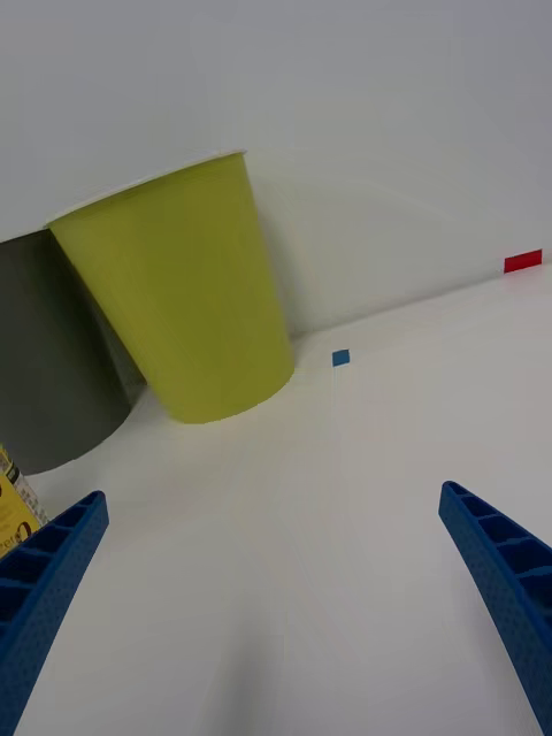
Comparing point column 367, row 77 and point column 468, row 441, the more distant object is point column 367, row 77.
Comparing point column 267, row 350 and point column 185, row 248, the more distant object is point column 267, row 350.
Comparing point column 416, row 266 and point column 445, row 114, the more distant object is point column 416, row 266.
